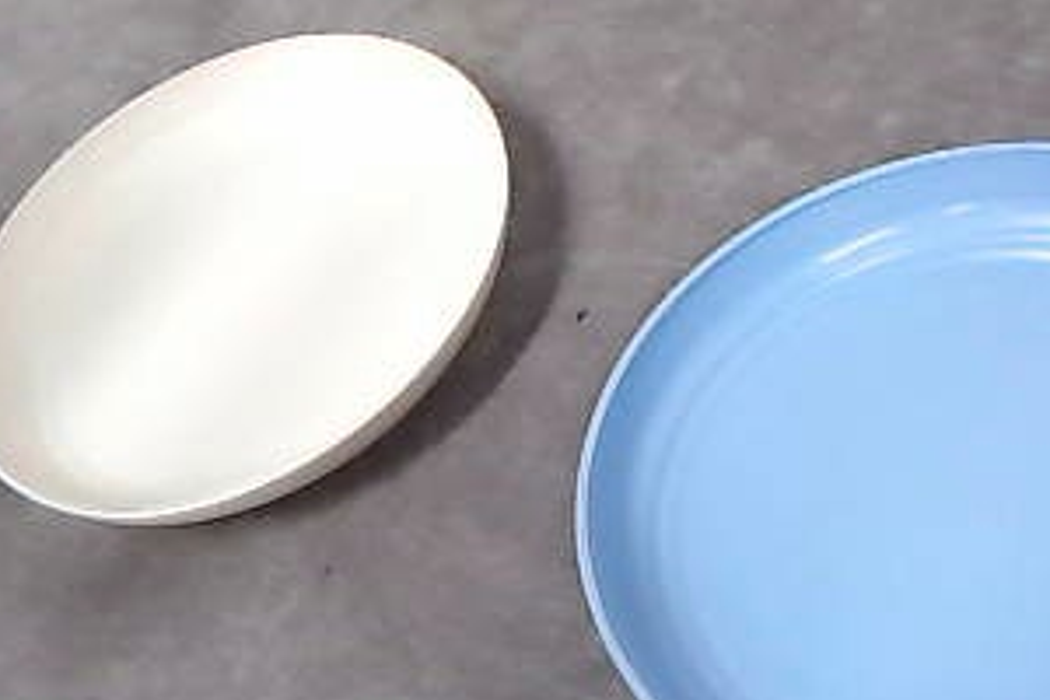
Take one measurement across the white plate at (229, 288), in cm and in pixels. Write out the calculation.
True span ~ 19.4 cm
Edges: (25, 492), (449, 68)
Span in the image = sqrt((449 - 25)**2 + (492 - 68)**2) = 600 px
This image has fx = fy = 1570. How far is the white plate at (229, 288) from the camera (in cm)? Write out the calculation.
Depth = focal length * true span / span in the image = 1570 * 19.4 / 600 = 50.8 cm
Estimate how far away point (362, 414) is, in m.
0.477
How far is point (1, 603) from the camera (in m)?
0.503
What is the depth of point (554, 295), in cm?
49.1
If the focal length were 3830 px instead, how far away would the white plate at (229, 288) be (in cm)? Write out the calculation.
Depth = focal length * true span / span in the image = 3830 * 19.4 / 600 = 123.8 cm
